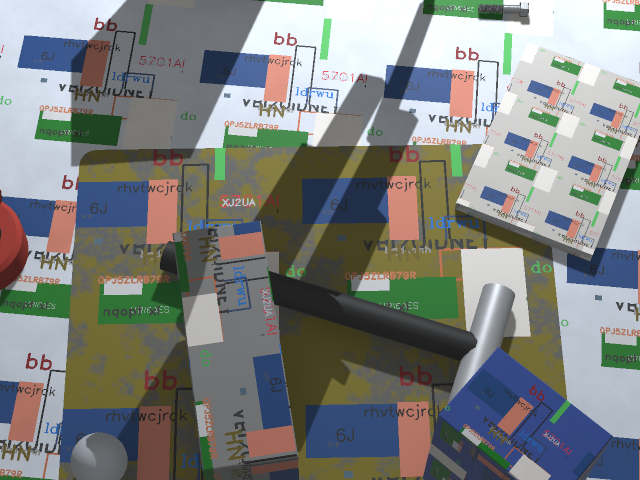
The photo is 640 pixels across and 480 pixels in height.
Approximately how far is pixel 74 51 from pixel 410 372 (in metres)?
0.424

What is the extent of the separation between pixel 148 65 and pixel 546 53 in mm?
354

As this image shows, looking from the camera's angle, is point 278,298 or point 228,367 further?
point 278,298

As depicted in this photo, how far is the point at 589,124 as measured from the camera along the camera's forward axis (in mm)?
1188

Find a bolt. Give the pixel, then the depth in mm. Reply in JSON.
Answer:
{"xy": [506, 9], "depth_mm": 1245}

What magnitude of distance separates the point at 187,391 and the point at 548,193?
1.129ft

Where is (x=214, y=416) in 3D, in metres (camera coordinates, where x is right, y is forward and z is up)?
(-0.065, 0.853, -0.110)

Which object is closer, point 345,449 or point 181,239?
point 181,239

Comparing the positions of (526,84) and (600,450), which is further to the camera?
(526,84)

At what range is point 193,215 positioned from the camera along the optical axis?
116.3 centimetres

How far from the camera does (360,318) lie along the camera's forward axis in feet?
3.597

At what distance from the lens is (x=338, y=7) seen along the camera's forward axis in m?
1.257

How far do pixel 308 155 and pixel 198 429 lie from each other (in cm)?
39.4

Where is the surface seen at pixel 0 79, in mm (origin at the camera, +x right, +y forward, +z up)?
(-284, 1222, 143)

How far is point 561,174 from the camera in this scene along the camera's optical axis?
3.827 feet

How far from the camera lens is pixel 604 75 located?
121.0 cm

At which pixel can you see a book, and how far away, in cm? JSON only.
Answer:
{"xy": [555, 152], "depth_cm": 117.6}

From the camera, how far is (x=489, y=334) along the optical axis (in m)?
1.087

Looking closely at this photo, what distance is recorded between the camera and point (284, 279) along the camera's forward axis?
3.643ft
